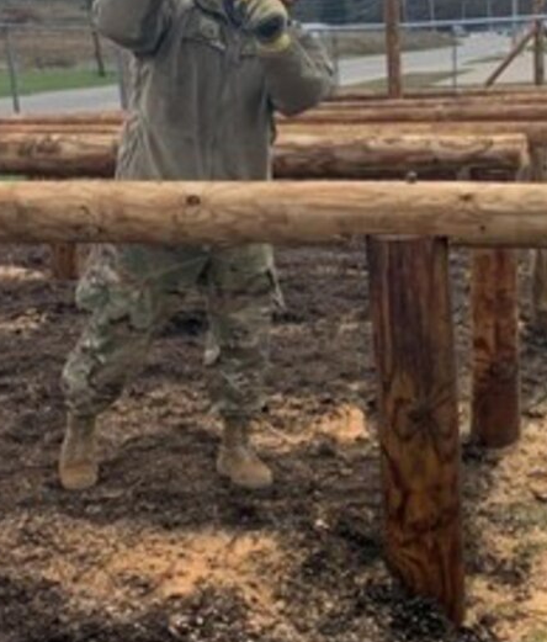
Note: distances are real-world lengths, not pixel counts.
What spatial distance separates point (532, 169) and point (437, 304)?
2621mm

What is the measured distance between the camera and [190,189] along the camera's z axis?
8.10 feet

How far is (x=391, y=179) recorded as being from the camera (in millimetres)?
3579

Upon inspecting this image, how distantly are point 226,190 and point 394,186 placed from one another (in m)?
0.39

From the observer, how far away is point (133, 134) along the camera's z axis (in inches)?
126

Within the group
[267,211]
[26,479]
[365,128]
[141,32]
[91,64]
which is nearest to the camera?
[267,211]

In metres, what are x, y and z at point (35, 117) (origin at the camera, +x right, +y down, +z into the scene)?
(-1.45, -1.24, 6.66)

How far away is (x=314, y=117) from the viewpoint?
5588 millimetres

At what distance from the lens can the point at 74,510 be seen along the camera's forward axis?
10.8 feet

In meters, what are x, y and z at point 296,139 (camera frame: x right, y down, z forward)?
(0.08, -0.62, 3.67)

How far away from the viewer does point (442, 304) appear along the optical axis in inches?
96.8

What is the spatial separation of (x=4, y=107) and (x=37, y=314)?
697 inches

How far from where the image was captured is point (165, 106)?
3.09 metres

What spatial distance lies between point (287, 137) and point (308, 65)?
0.83 meters

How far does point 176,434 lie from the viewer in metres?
3.94

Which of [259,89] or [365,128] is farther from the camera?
[365,128]

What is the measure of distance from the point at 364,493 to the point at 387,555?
2.01 feet

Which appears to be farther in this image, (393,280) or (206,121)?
(206,121)

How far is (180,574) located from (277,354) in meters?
2.14

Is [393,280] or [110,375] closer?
[393,280]

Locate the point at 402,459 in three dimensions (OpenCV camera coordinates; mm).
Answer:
(312, 333, 2595)

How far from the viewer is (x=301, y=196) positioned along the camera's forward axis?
240 centimetres

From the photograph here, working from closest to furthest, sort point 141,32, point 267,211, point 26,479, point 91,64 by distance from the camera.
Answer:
point 267,211 < point 141,32 < point 26,479 < point 91,64
